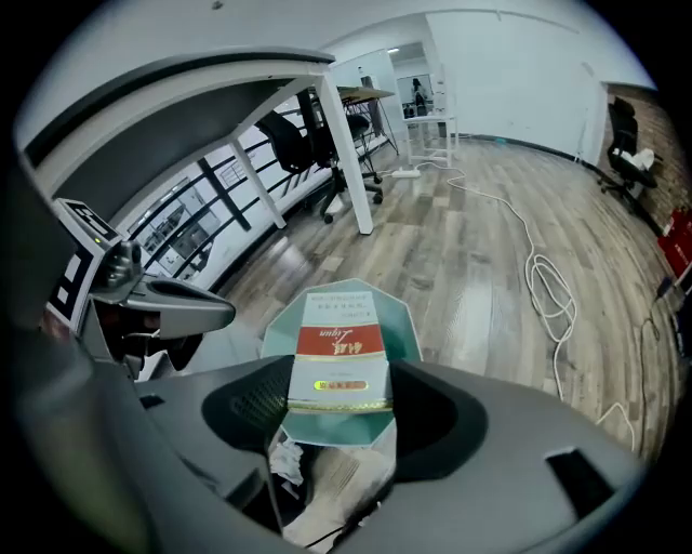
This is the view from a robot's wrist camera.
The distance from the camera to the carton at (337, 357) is 9 cm.
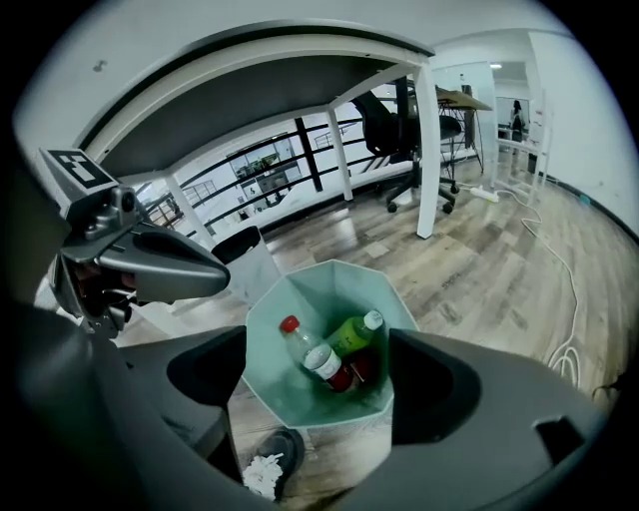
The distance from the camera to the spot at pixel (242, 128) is 64 cm.
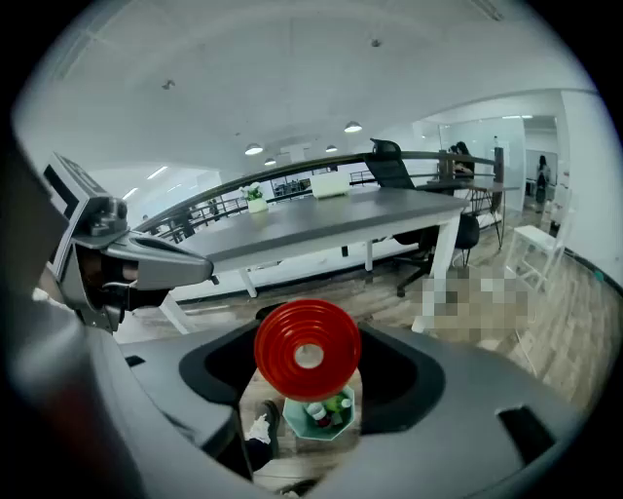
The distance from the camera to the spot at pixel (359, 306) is 97 cm.
